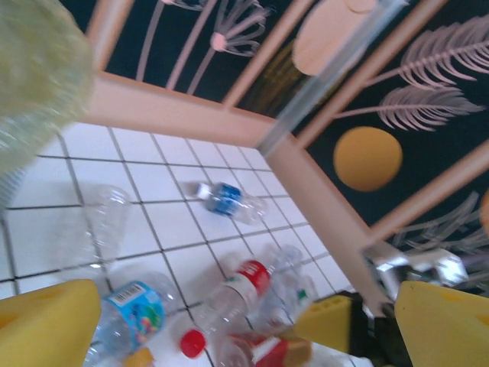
Question: I need the 3D location of the red label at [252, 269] in the camera's coordinate frame (x right, y down, z forward). What is it in inches?
Answer: (0.6, 5.5, 19.8)

Question: I need the 3D location of the bottle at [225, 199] in the camera's coordinate frame (x right, y down, z forward). What is it in inches?
Answer: (-1.4, 1.1, 23.9)

